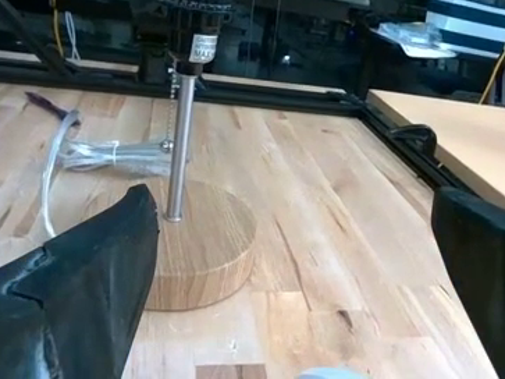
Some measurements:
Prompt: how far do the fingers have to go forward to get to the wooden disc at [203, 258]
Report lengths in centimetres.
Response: ~17.5 cm.

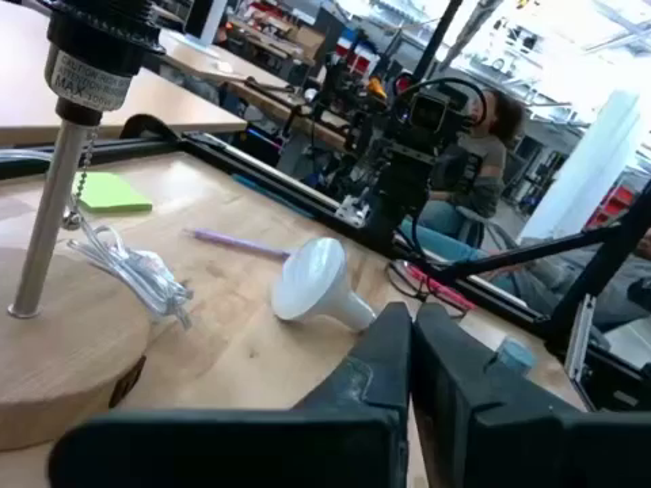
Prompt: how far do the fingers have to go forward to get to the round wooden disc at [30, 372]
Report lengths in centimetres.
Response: ~9.1 cm.

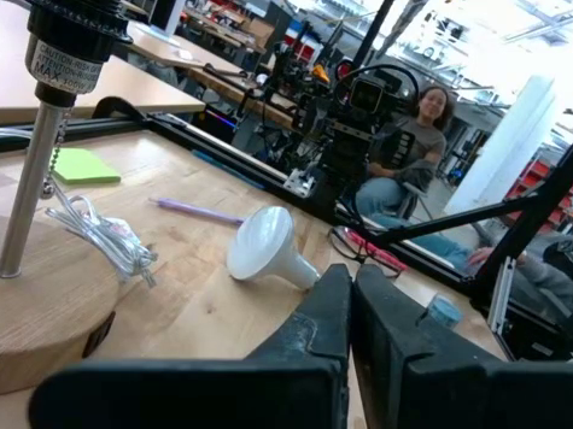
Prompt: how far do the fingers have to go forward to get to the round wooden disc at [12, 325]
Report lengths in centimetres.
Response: ~9.1 cm.

